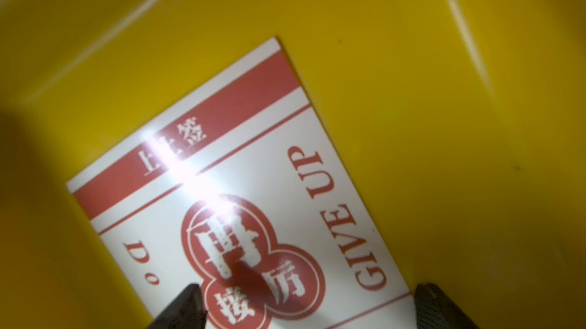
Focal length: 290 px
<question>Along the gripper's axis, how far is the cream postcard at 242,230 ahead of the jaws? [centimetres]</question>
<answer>About 1.3cm.</answer>
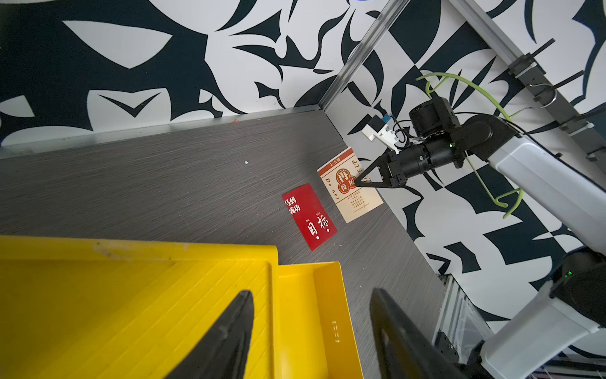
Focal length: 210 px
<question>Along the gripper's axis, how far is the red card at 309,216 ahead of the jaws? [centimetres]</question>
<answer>About 37.2cm.</answer>
